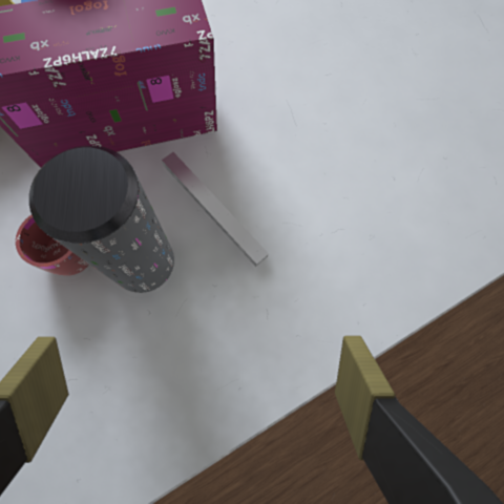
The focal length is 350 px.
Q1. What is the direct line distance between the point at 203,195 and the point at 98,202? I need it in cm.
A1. Around 14.7 centimetres

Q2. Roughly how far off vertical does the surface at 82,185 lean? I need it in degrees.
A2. Around 90°

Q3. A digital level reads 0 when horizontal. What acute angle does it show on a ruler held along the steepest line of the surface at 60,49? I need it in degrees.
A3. Around 0°

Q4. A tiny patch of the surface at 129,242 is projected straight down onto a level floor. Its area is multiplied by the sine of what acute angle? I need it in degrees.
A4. Around 0°

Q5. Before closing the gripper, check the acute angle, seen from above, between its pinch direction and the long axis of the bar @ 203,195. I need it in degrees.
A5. Around 49°

